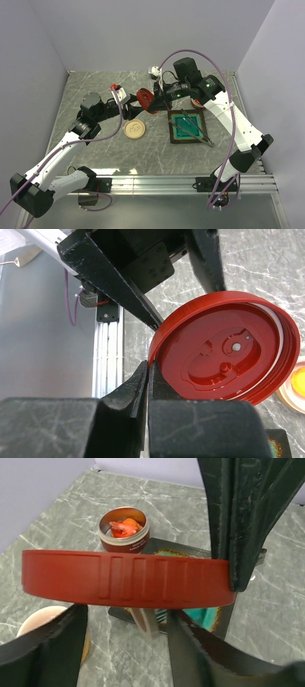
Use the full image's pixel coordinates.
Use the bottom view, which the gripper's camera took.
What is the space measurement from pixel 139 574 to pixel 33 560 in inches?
1.93

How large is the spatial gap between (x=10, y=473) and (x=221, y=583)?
0.665 m

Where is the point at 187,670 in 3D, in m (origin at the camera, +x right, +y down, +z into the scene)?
(0.011, 0.031, 0.087)

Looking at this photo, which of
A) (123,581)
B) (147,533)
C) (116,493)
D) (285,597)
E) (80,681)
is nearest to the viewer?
(123,581)

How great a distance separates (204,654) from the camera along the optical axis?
8.0 centimetres

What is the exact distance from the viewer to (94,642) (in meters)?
0.484

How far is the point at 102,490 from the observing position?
0.790 m

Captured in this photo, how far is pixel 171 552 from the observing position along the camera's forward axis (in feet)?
1.914

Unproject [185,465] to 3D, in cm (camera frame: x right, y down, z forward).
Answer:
(9.2, -30.5, 78.4)

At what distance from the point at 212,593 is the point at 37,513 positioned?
0.728 metres

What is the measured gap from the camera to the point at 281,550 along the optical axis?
595 millimetres

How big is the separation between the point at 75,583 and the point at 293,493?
11.1 cm

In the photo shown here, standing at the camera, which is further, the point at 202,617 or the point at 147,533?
the point at 147,533

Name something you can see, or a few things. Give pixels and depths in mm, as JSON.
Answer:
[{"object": "lunch box", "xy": [124, 539], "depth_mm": 571}]

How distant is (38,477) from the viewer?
0.702 meters

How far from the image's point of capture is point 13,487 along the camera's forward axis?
639 mm

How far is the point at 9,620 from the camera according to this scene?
52.4 cm

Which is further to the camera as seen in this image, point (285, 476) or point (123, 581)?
point (285, 476)
